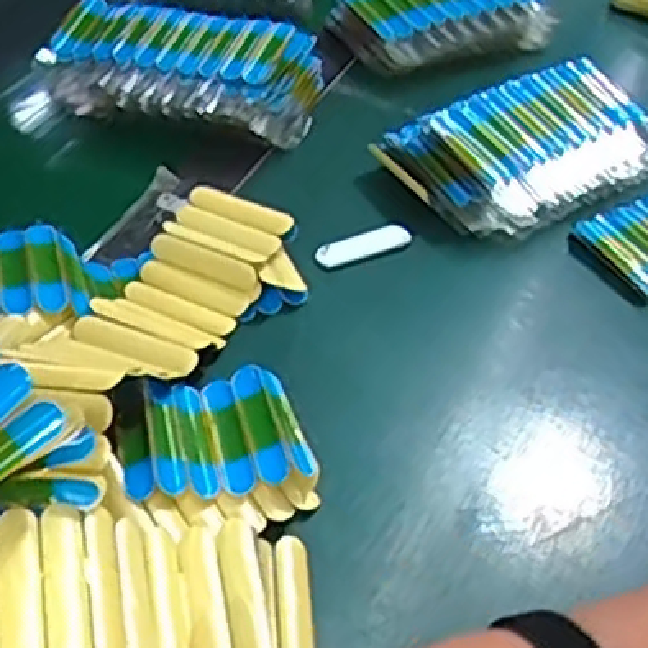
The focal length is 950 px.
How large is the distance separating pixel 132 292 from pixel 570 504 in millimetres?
247

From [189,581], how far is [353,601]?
0.071 metres

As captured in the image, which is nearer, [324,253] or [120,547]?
[120,547]

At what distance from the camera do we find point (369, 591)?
409 mm

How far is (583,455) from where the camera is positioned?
0.459m

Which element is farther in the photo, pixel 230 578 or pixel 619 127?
pixel 619 127

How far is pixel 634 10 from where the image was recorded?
0.804 meters

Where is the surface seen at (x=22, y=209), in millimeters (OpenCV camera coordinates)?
(-504, -192, 1567)

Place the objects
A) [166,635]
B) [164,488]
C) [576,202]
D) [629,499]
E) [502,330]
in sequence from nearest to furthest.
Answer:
[166,635] → [164,488] → [629,499] → [502,330] → [576,202]

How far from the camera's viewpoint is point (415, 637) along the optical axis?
396 millimetres

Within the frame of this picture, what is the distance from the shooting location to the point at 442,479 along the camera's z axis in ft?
1.489

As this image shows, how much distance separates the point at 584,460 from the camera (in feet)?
1.501

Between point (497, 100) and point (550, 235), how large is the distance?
9.4 cm

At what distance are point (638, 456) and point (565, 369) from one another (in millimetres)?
62

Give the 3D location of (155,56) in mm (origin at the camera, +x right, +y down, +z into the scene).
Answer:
(-109, -172, 598)

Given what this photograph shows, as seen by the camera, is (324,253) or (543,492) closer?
(543,492)

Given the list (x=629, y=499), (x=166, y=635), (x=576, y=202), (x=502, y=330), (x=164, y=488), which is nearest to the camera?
(x=166, y=635)

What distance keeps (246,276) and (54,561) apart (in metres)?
0.201

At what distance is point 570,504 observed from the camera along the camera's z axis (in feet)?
1.456

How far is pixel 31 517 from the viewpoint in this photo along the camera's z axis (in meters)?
0.354

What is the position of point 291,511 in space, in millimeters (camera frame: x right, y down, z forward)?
(-14, 82, 421)

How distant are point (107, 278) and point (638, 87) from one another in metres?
0.515

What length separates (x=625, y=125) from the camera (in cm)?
61.1
